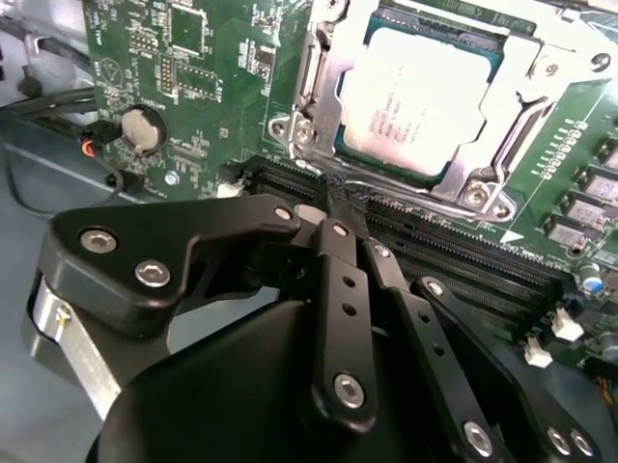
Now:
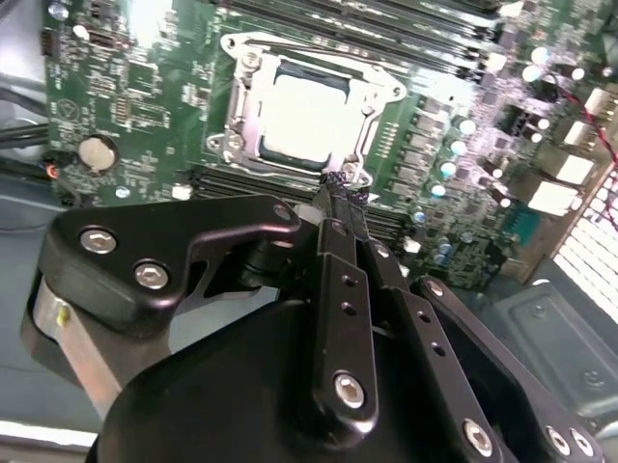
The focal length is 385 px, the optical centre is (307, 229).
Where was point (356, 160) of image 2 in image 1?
[493, 178]
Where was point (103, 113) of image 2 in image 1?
[147, 78]
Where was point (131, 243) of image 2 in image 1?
on the gripper
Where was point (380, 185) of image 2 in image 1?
[529, 221]
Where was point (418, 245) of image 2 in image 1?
[580, 329]
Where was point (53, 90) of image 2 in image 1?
[95, 46]
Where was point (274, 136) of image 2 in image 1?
[361, 127]
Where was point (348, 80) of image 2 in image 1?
[502, 39]
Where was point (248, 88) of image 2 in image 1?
[326, 48]
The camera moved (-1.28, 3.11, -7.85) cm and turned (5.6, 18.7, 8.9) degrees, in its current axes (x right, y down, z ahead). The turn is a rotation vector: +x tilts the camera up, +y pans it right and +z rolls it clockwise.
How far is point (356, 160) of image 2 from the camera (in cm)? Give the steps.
In image 1: (493, 178)
Lens distortion: small
With the camera's turn undone = (493, 178) rotated by (-5.6, -18.7, -8.9) degrees = (348, 203)
Disparity in y = 203 - 160 = 43 px
Pixels from centre = 203 - 229 = -26 px
Depth = (focal length * move down - pixels from centre * move ahead) / disparity = (385 * 3.11 - (-26) * (-7.85)) / 43 = (1197.35 - 204.1) / 43 = 993.25 / 43 = 23.1 cm
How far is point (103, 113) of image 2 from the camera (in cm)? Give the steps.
In image 1: (147, 78)
Lens distortion: small
With the camera's turn undone = (147, 78) rotated by (-5.6, -18.7, -8.9) degrees = (-46, 133)
Disparity in x = -46 - 103 = -149 px
Pixels from centre = -46 - 307 = -353 px
Depth = (focal length * move right - pixels from centre * move ahead) / disparity = (385 * (-1.28) - (-353) * (-7.85)) / (-149) = (-492.8 - 2771.05) / (-149) = -3263.85 / (-149) = 21.9 cm
